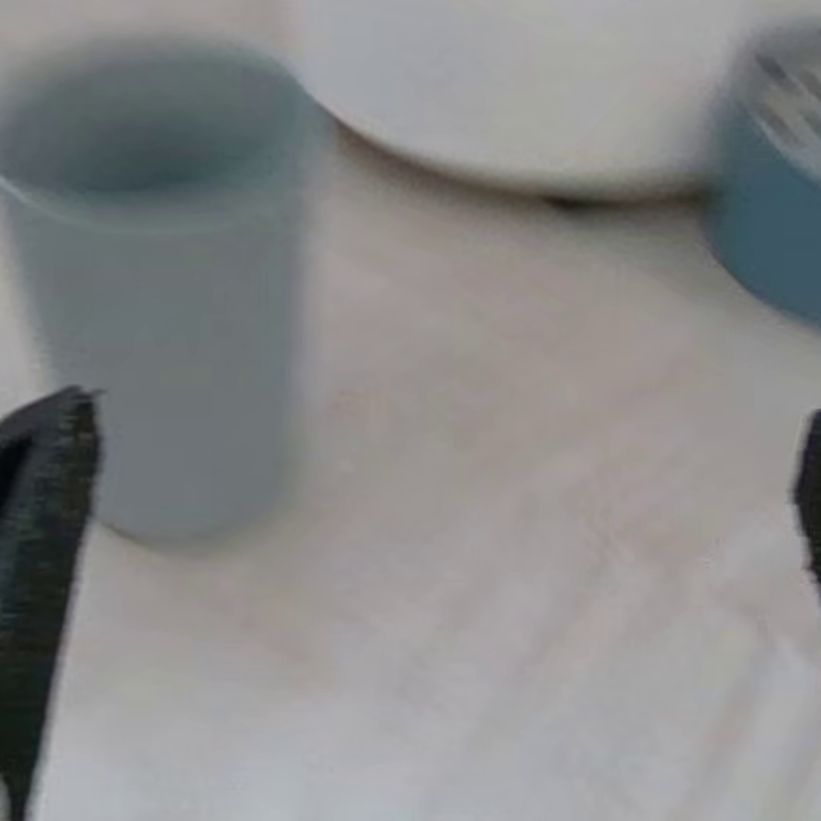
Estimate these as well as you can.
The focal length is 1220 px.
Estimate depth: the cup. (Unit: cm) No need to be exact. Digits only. 30
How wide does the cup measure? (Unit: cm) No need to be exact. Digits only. 8
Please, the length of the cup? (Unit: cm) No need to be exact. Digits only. 14
